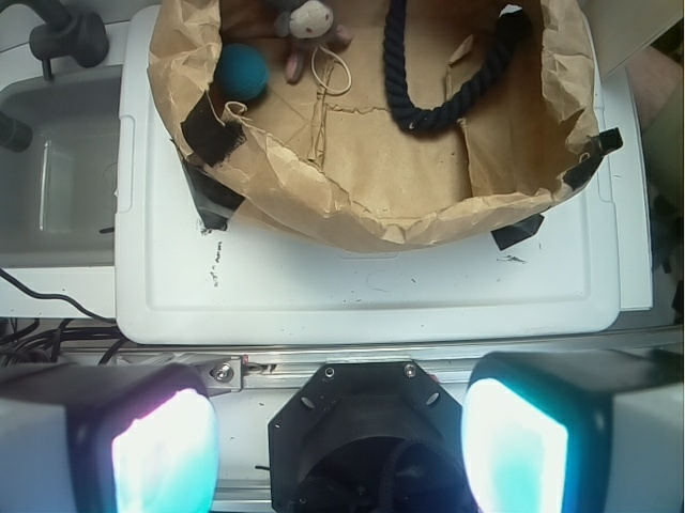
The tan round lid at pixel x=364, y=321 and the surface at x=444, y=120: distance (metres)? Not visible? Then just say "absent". absent
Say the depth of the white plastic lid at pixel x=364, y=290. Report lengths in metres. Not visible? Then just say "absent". around 0.277 m
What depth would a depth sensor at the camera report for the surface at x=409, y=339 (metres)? around 0.274 m
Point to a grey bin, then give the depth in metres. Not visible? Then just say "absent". x=54, y=182, 0.317 m
